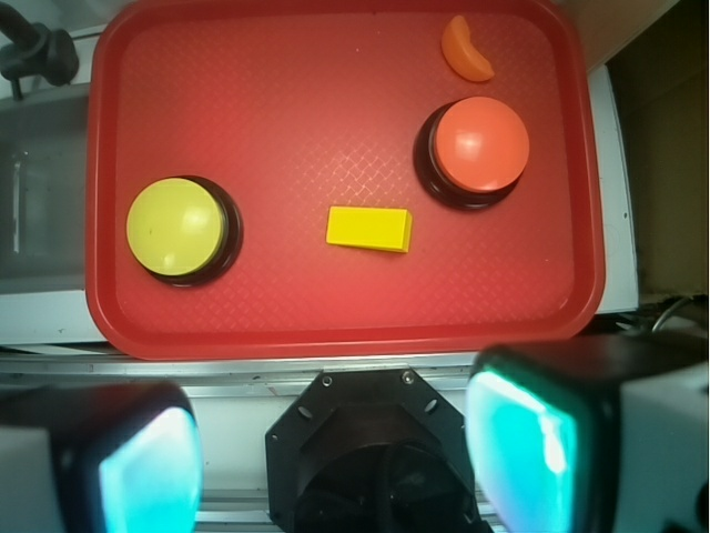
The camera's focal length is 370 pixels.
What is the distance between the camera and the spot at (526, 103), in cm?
30.0

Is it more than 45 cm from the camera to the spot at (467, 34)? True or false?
false

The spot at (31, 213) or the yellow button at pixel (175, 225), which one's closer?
yellow button at pixel (175, 225)

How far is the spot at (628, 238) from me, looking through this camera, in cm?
30.2

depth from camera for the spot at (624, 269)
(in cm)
30.0

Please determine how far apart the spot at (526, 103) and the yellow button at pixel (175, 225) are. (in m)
0.299

